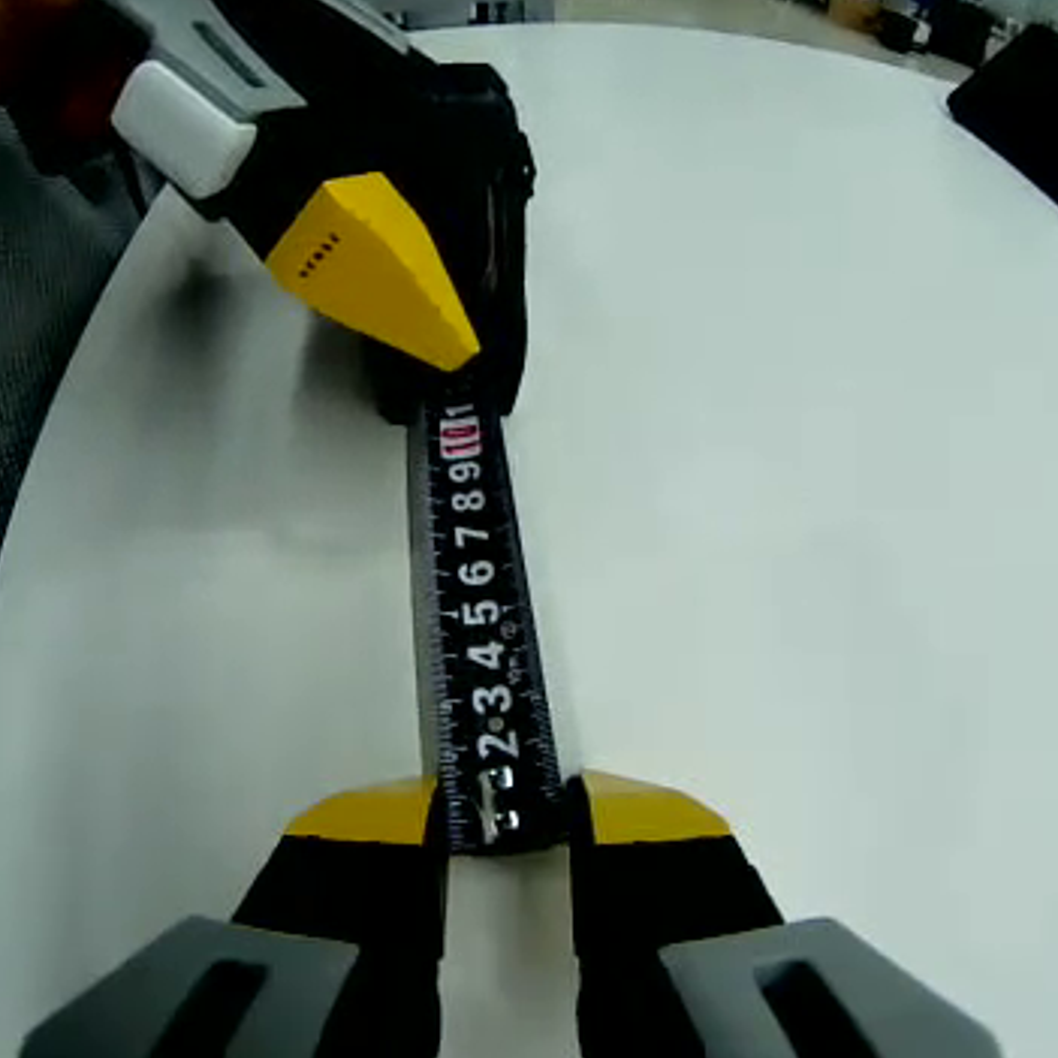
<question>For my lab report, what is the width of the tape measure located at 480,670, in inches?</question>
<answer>About 1.0 inches</answer>
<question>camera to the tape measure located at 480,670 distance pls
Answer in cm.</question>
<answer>About 12.7 centimetres</answer>
